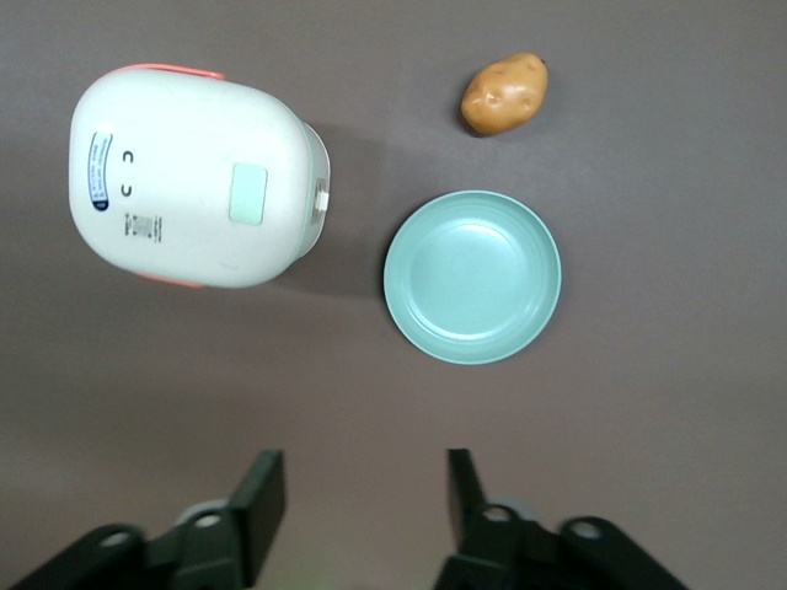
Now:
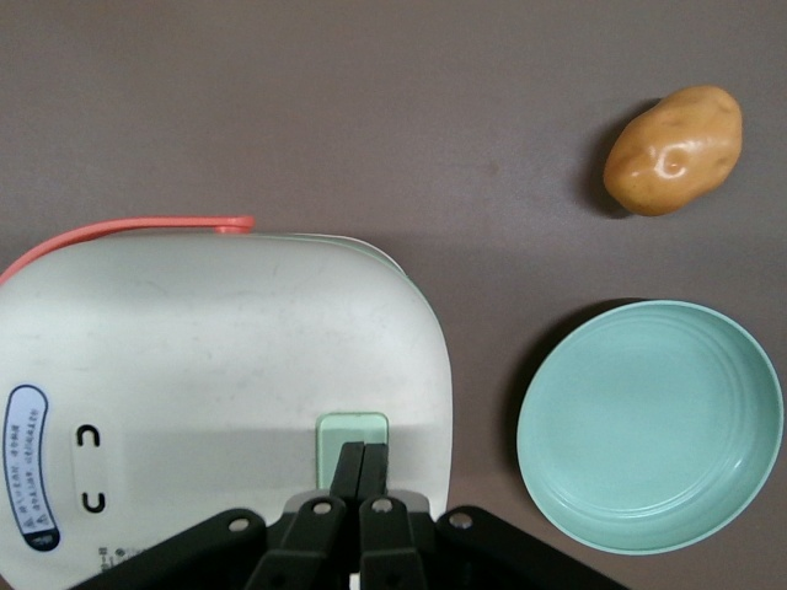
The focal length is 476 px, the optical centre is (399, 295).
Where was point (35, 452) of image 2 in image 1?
[102, 160]
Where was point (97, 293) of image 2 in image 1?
[142, 89]
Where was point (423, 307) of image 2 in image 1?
[295, 126]
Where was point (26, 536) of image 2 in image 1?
[93, 202]
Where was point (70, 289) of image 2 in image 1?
[129, 85]
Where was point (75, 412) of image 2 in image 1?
[124, 144]
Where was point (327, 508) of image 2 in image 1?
on the gripper
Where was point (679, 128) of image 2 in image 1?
[500, 75]
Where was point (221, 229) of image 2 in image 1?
[208, 77]
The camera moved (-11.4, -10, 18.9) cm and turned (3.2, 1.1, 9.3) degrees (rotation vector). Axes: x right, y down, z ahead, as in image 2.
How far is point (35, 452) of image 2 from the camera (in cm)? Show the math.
Match in image 1: (102, 160)
Lens distortion: small
Corrected for the turn = (102, 160) rotated by (-3.2, -1.1, -9.3) degrees = (77, 237)
Shift in y = 237 − 452 = -215 px
Pixels from centre = 237 − 295 = -58 px
Depth = (focal length × move down − pixels from centre × move ahead) ÷ shift = (476 × (-10) − (-58) × 18.9) ÷ (-215) = (-4760 − (-1096.2)) ÷ (-215) = -3663.8 ÷ (-215) = 17.0 cm
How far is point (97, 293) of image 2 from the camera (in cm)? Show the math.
Match in image 1: (142, 89)
Lens distortion: small
Corrected for the turn = (142, 89) rotated by (-3.2, -1.1, -9.3) degrees = (108, 162)
Shift in y = 162 − 293 = -131 px
Pixels from centre = 162 − 295 = -133 px
Depth = (focal length × move down − pixels from centre × move ahead) ÷ shift = (476 × (-10) − (-133) × 18.9) ÷ (-131) = (-4760 − (-2513.7)) ÷ (-131) = -2246.3 ÷ (-131) = 17.1 cm
